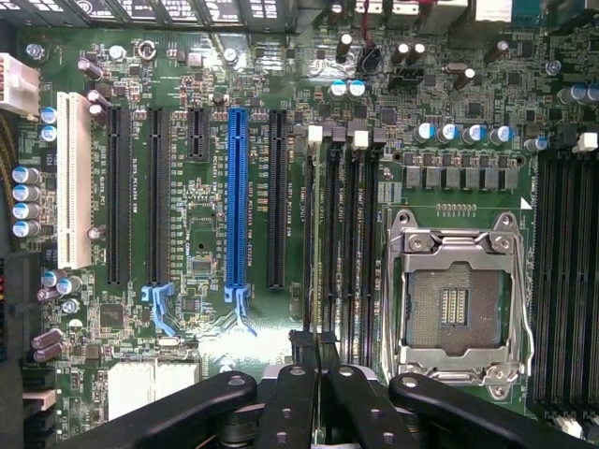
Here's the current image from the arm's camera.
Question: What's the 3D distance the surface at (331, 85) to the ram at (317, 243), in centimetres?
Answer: 8.1 cm.

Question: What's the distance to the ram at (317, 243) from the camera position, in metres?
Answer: 0.193 m.

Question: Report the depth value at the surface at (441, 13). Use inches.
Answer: 6.8 in.

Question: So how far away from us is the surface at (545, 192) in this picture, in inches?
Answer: 7.7 in.

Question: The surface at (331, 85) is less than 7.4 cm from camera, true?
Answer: No.

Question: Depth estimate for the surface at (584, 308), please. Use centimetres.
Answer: 19.9 cm.

